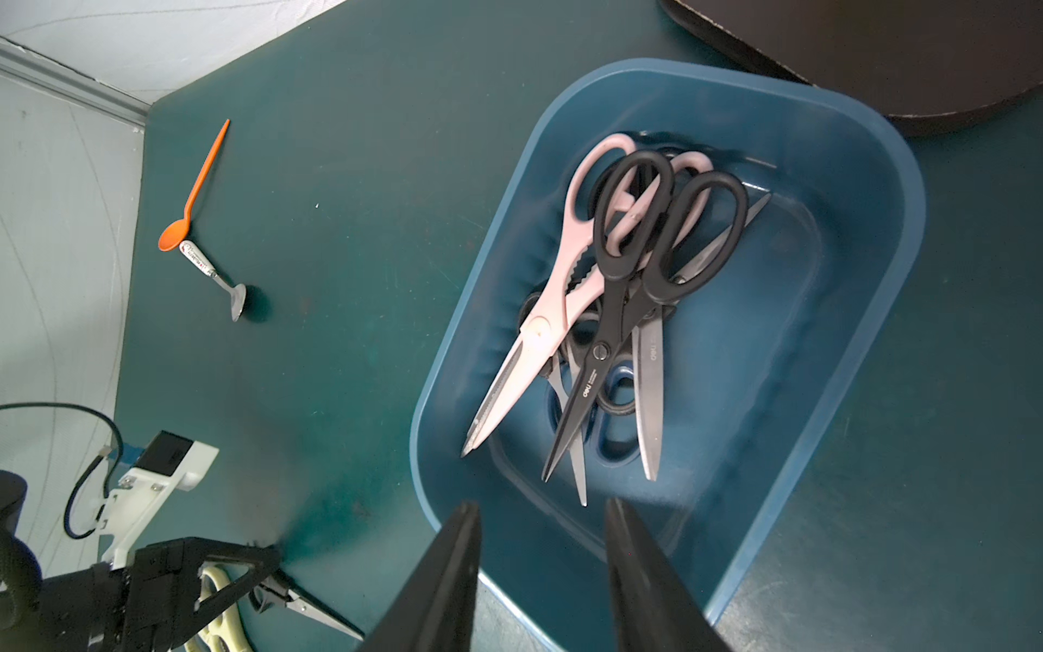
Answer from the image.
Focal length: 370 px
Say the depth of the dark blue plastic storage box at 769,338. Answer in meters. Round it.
Somewhere near 0.19 meters.
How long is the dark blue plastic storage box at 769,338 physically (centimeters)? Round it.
I make the dark blue plastic storage box at 769,338 about 25 centimeters.
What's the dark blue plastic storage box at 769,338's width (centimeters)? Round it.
Approximately 17 centimeters.
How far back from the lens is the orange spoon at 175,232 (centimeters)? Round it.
49 centimeters.
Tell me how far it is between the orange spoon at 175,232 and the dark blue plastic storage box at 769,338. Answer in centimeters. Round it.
Close to 68 centimeters.
